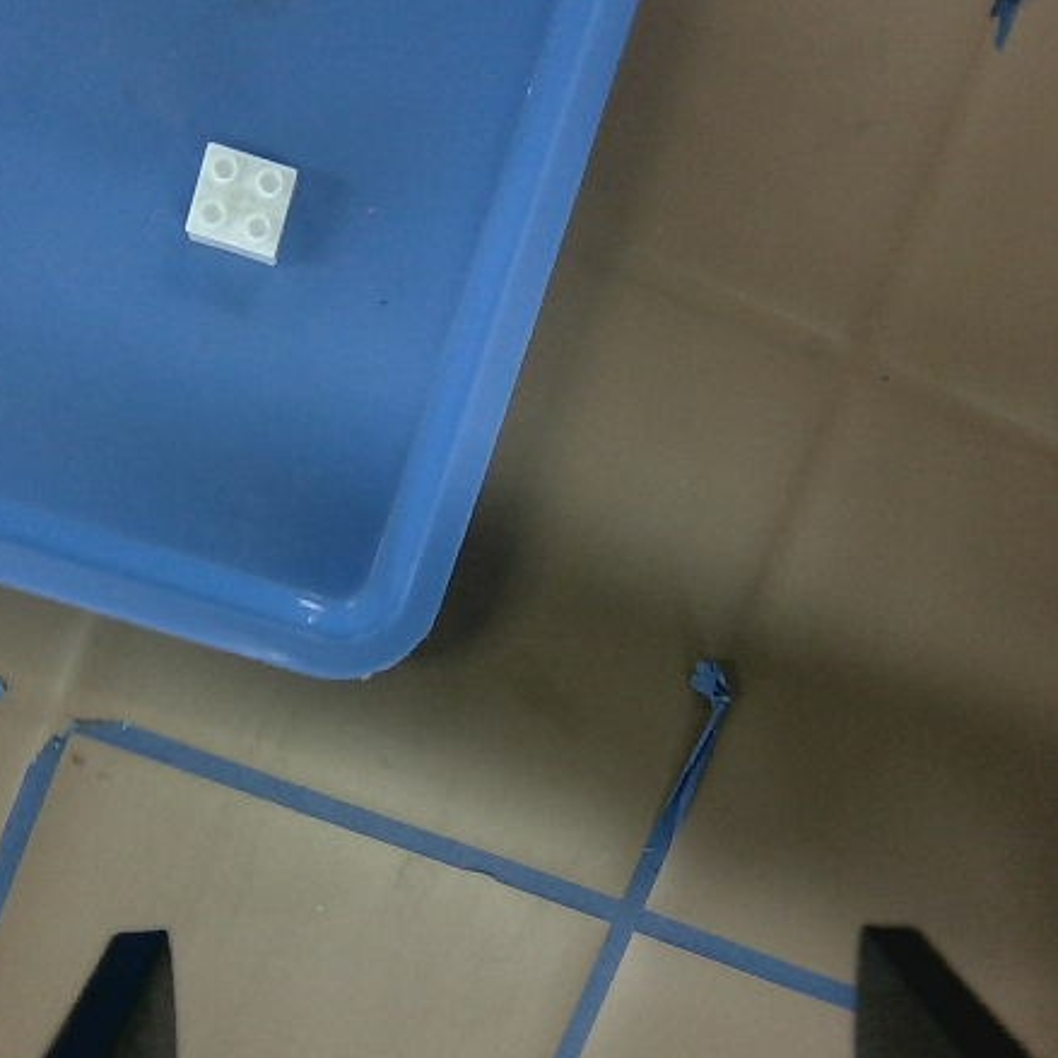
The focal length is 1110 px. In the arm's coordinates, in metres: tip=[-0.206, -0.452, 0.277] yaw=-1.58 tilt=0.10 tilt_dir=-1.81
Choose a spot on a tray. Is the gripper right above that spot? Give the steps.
Tray: pixel (186, 394)
Where the gripper would land: (403, 612)
Gap right in the picture ~ -0.079 m
Gap up in the picture ~ 0.080 m
Picture right, in the arm's axes = (cos(yaw), sin(yaw)) = (cos(-1.58), sin(-1.58)) = (-0.009, -1.000)
Picture up, in the arm's axes = (-sin(yaw), cos(yaw)) = (1.000, -0.009)
Move = gap right * picture right + gap up * picture up = -0.079 * (-0.009, -1.000) + 0.080 * (1.000, -0.009) = (0.081, 0.078) m
New position = tip + move = (-0.206, -0.452) + (0.081, 0.078) = (-0.125, -0.374) m
Length of the move = sqrt(0.081**2 + 0.078**2) = 0.112 m
Lined up (within 0.02 m)? 0.112 >= 0.02, so no
